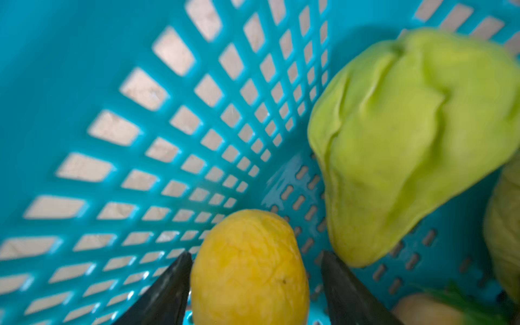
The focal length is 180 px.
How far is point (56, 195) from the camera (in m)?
0.050
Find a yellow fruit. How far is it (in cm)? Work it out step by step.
Pixel: (249, 270)
Endpoints: (192, 267), (304, 267)
Apparent size = 304 - 192 = 112 px
Actual size ≈ 4.9 cm
Distance from the camera = focal length × actual size / apparent size = 180 × 4.9 / 112 = 7.9 cm
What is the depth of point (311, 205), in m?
0.120
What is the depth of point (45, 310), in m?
0.067
